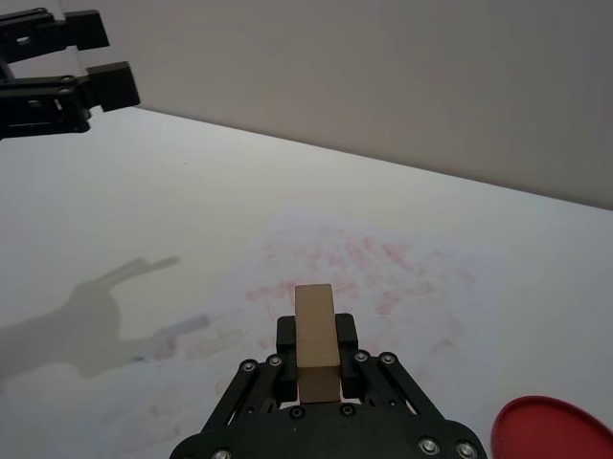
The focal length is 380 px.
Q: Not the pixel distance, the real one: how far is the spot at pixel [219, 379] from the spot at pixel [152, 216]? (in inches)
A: 8.8 in
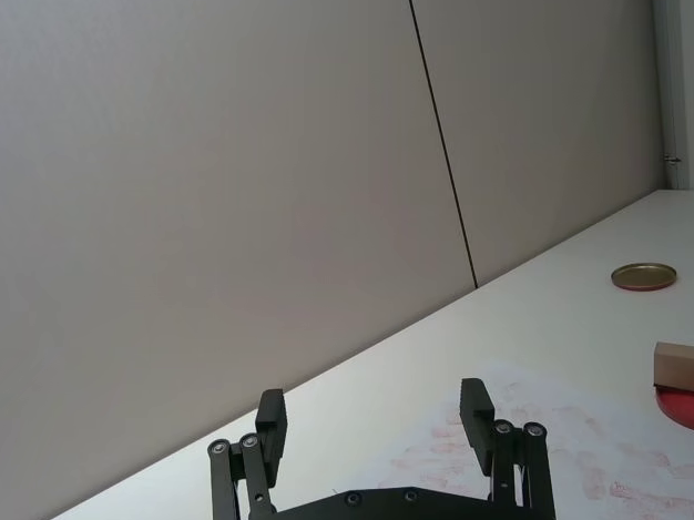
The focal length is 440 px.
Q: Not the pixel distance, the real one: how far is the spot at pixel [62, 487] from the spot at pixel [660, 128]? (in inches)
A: 39.3 in
